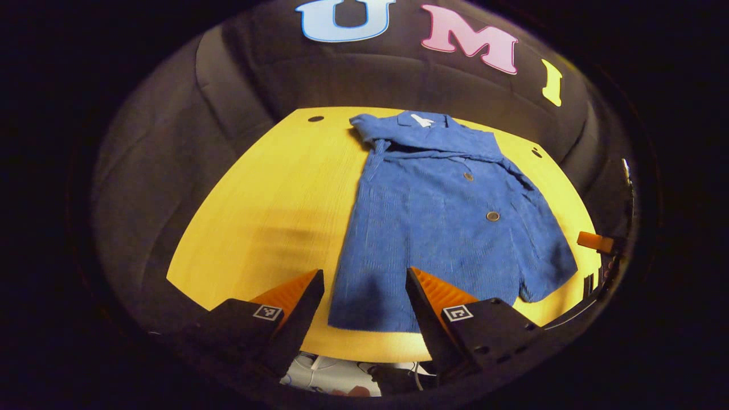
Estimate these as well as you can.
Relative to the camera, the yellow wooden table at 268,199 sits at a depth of 28.3 centimeters.
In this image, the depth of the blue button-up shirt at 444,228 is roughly 22.6 centimeters.
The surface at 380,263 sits 19.8 centimeters from the camera.
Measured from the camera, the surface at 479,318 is 5.9 centimeters away.
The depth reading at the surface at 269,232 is 23.8 centimeters.
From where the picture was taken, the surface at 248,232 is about 23.8 centimeters away.
